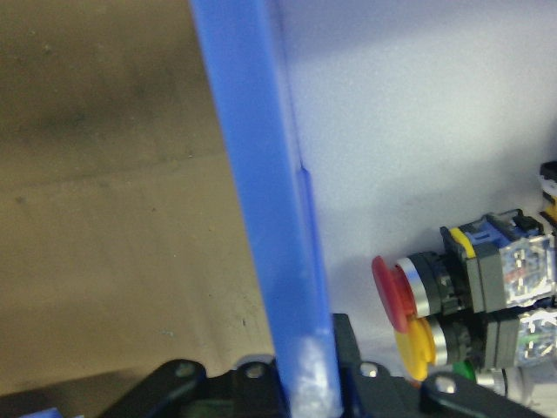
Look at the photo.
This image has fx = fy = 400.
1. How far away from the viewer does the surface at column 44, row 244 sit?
27.6cm.
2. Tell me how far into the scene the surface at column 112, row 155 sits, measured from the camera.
25.0cm.
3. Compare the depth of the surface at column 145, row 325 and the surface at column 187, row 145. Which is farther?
The surface at column 145, row 325.
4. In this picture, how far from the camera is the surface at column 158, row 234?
27.3cm.
